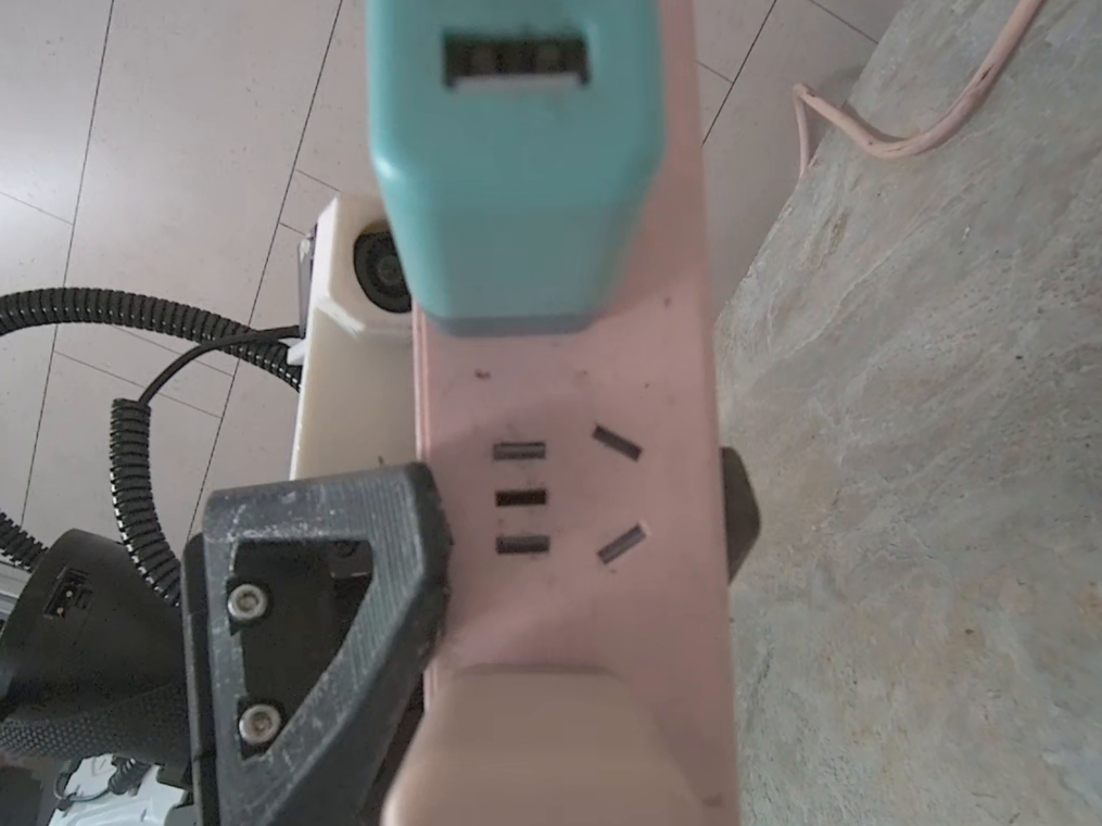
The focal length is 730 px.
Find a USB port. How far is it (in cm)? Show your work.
Location: (480, 59)
Edge pixels: (444, 61), (587, 62)
Apparent size = sqrt((587 - 444)^2 + (62 - 61)^2) = 143 px
True size: about 1.3 cm
Distance from the camera = focal length * true size / apparent size = 730 * 1.3 / 143 = 6.6 cm
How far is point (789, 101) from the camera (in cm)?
50.2
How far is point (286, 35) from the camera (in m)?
0.477
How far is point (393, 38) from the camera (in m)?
0.064
